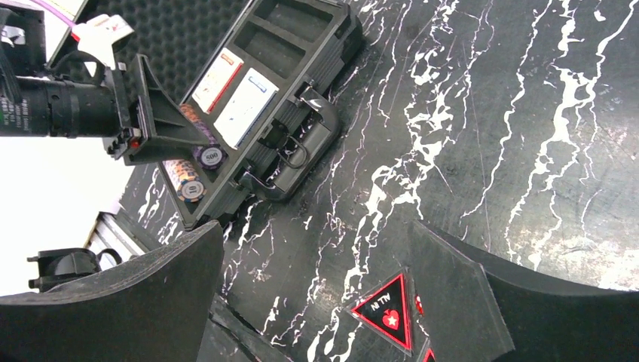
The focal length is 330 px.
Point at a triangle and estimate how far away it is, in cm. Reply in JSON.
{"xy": [382, 312], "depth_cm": 27.7}
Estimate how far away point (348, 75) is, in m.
0.401
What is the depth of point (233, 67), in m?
0.452
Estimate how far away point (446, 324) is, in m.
0.104
